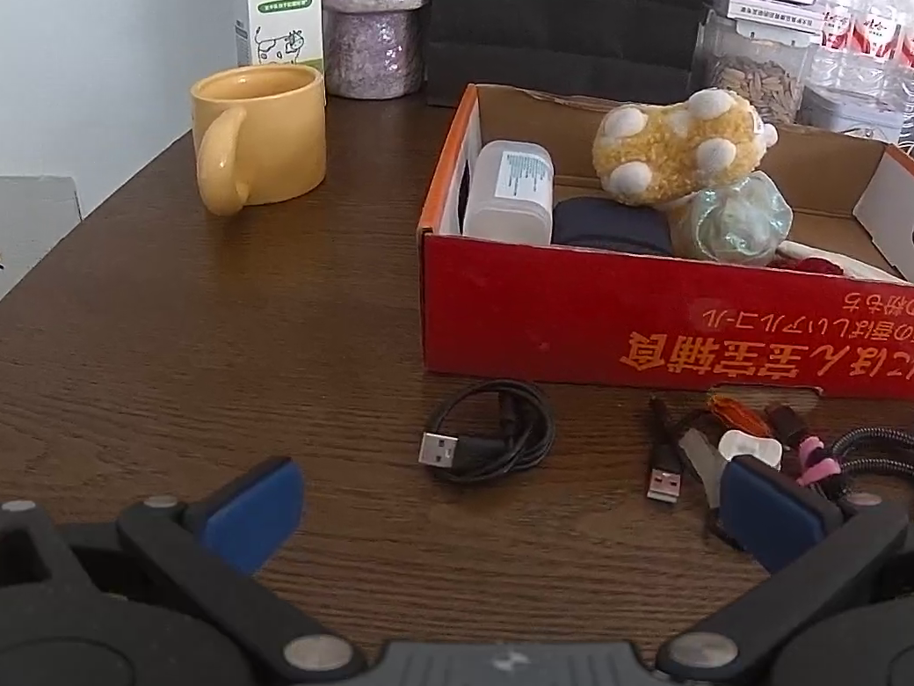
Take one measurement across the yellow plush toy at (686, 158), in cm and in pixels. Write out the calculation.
Physical span ≈ 5.0 cm
Endpoints: (676, 105), (693, 191)
Apparent span = √((693 - 676)² + (191 - 105)²) = 88 px
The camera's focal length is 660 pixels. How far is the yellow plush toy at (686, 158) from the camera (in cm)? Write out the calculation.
Distance = focal length × physical span / apparent span = 660 × 5.0 / 88 = 37.5 cm
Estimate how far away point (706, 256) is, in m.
0.362
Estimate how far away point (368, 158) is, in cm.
50.2
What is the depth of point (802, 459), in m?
0.242
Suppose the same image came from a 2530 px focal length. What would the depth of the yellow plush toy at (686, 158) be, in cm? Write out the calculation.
Distance = focal length × physical span / apparent span = 2530 × 5.0 / 88 = 143.8 cm
